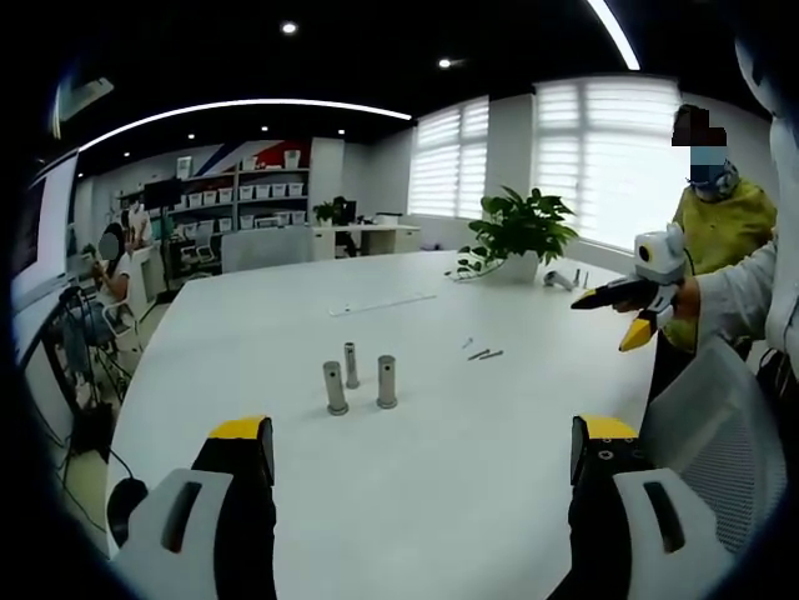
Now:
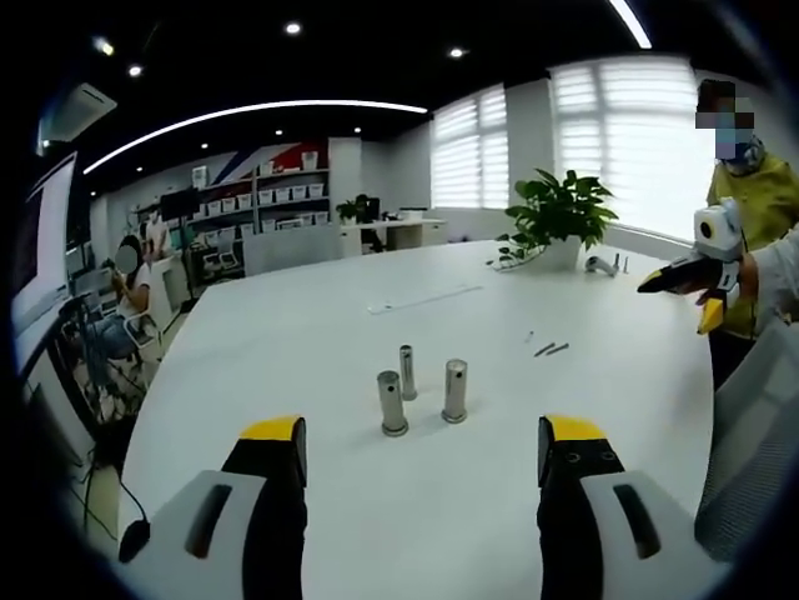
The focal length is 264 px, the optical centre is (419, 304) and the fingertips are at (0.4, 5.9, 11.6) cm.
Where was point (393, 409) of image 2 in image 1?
[335, 392]
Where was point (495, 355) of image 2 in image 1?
[430, 356]
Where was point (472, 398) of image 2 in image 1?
[402, 389]
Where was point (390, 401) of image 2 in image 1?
[332, 385]
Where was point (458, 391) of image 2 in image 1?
[388, 382]
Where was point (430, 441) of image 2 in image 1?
[364, 421]
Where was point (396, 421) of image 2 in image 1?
[337, 402]
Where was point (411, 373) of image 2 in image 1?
[354, 366]
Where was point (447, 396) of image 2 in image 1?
[380, 386]
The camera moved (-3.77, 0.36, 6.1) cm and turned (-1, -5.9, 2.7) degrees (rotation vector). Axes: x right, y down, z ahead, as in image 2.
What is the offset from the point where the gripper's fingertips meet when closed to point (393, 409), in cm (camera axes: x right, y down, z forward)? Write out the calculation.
Same point in image 1: (335, 392)
Lens distortion: too large to triangulate
Estimated depth ≈ 22.1 cm
Right of the camera ≈ -2.3 cm
Down from the camera ≈ 9.3 cm
From the fingertips = (right, down, depth) - fingertips = (-2.3, 9.3, 22.1) - (0.4, 5.9, 11.6) = (-2.7, 3.4, 10.5) cm
Between the fingers? no
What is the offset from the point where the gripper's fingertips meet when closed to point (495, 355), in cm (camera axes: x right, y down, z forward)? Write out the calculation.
Same point in image 1: (430, 356)
Lens distortion: small
Without the rotation = (430, 356) rotated by (1, 5.9, -2.7) degrees = (460, 351)
Disparity in x = 460 - 495 = -35 px
Pixels from centre = 460 - 419 = 41 px
Depth = (focal length · move right - pixels from centre · move ahead) / disparity = (264 · (-3.77) - 41 · 6.1) / (-35) = (-995.28 - 250.1) / (-35) = -1245.38 / (-35) = 35.6 cm
Right of the camera ≈ 10.7 cm
Down from the camera ≈ 7.2 cm
From the fingertips = (right, down, depth) - fingertips = (10.7, 7.2, 35.6) - (0.4, 5.9, 11.6) = (10.3, 1.3, 24.0) cm
Between the fingers? no
